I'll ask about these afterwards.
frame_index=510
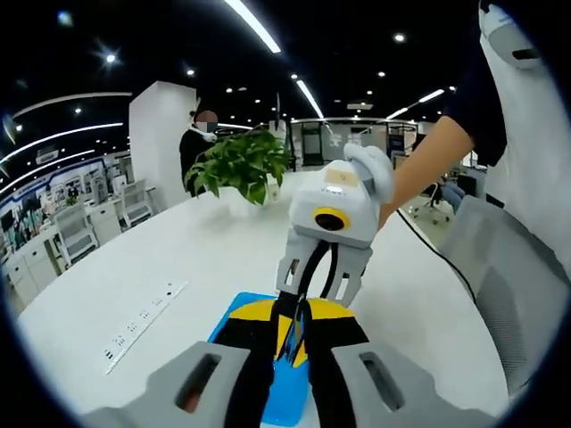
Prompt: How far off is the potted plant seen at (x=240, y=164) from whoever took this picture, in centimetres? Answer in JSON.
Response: {"result_cm": 58.2}

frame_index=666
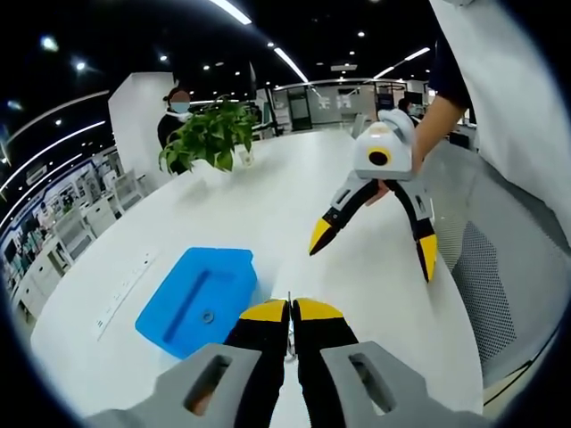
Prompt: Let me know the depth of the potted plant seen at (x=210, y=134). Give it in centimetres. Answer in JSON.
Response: {"result_cm": 53.9}

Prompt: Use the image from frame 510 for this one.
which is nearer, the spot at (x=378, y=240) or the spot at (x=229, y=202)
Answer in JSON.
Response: {"result": "spot at (x=378, y=240)"}

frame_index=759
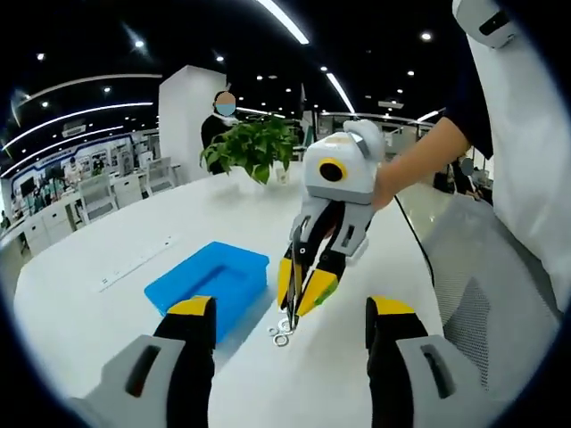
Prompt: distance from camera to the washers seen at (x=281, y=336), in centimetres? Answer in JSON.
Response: {"result_cm": 20.1}

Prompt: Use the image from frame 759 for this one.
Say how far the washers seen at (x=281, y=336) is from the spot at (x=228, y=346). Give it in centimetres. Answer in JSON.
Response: {"result_cm": 6.8}

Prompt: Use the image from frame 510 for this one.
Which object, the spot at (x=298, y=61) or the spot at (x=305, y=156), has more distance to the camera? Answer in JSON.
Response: {"result": "spot at (x=305, y=156)"}

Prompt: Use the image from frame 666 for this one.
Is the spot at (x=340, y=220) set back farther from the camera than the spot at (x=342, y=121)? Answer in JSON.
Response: {"result": false}

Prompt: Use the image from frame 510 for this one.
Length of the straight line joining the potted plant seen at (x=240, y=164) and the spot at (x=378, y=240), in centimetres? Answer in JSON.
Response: {"result_cm": 47.4}

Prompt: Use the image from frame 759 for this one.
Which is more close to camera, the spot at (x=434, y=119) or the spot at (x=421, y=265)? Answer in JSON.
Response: {"result": "spot at (x=421, y=265)"}

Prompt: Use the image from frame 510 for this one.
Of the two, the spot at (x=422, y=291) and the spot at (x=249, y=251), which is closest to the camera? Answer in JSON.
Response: {"result": "spot at (x=422, y=291)"}

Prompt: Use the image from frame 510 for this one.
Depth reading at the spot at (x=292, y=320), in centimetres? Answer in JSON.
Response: {"result_cm": 14.7}

